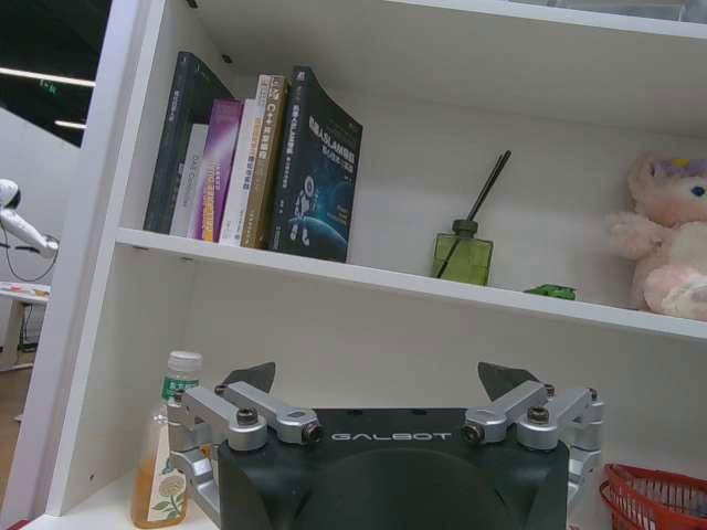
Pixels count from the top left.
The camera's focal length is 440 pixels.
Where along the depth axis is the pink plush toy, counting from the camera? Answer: 61.1 cm
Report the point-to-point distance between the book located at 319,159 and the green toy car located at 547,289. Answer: 35.1 cm
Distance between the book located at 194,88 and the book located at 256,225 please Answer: 21.8 cm
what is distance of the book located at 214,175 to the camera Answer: 57.2 cm
